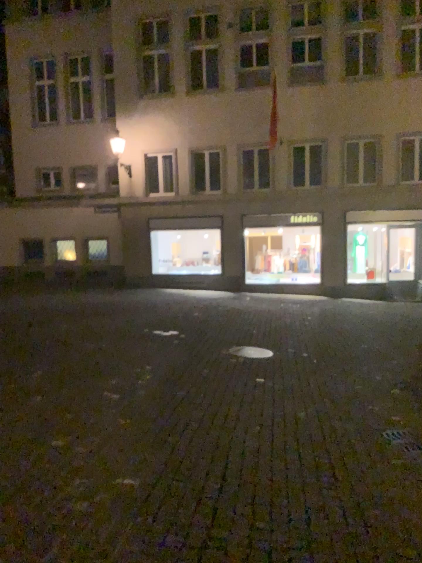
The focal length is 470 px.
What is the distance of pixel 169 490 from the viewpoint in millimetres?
3162

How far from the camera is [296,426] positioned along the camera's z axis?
14.6 ft

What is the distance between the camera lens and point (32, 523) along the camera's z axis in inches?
107

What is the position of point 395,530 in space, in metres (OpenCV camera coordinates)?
(1.10, 1.50, 2.78)

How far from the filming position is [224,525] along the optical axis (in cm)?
279

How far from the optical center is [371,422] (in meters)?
4.63

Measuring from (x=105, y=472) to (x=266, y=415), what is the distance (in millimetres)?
1907

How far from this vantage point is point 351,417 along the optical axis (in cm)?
474

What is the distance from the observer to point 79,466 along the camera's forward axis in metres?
3.44

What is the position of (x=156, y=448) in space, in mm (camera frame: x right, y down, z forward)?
(-439, 1407, 3826)

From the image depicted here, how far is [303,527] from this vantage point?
9.11 feet

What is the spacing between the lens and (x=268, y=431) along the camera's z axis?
4.33 m

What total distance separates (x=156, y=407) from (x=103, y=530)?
2190 millimetres

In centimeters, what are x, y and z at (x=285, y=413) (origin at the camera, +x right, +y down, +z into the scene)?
(78, 142, 483)
